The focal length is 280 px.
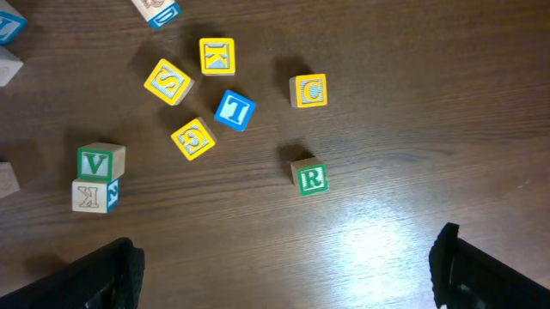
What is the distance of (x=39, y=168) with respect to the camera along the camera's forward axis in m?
0.28

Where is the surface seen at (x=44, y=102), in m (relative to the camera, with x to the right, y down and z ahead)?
(-0.221, -0.049, 0.267)

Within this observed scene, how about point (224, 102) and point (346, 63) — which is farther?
point (346, 63)

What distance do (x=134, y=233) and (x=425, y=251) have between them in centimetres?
36.2

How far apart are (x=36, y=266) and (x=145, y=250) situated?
0.11 meters

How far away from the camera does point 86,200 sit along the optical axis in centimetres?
26.1

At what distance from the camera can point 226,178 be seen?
30.7 cm

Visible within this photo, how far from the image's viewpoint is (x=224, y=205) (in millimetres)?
313

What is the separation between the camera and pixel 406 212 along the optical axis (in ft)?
1.15

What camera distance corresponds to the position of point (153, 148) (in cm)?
29.0

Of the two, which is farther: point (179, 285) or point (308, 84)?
point (179, 285)

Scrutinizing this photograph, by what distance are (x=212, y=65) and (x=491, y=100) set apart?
332 millimetres

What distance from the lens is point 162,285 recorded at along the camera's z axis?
32.2 centimetres

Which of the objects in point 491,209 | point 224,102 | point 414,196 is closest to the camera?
point 224,102

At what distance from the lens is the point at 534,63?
13.16 inches

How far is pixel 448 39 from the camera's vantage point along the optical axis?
31.3cm

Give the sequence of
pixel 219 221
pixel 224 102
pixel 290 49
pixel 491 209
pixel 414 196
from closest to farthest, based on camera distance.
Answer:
1. pixel 224 102
2. pixel 290 49
3. pixel 219 221
4. pixel 414 196
5. pixel 491 209

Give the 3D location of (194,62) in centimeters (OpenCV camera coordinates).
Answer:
(-7.8, -9.2, 27.9)

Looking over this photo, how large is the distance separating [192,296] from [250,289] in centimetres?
6.9

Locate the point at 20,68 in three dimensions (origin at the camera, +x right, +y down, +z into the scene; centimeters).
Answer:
(-23.6, -8.0, 25.8)

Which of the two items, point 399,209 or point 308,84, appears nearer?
point 308,84

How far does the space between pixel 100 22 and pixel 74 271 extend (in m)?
0.27

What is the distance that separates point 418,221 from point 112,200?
0.36 m
